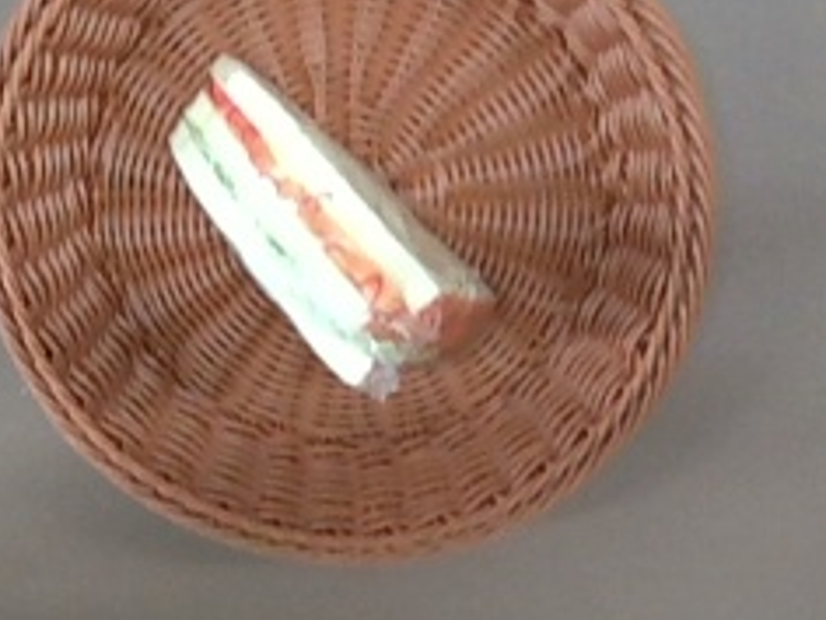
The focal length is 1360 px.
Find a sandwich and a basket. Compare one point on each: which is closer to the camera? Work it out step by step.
Sandwich: at (327, 229), depth: about 49.8 cm
Basket: at (92, 327), depth: about 57.4 cm
Compare the depths: 49.8 < 57.4
Closer to the camera: sandwich
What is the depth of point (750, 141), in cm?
58.7
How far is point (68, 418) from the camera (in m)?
0.56
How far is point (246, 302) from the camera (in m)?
0.60
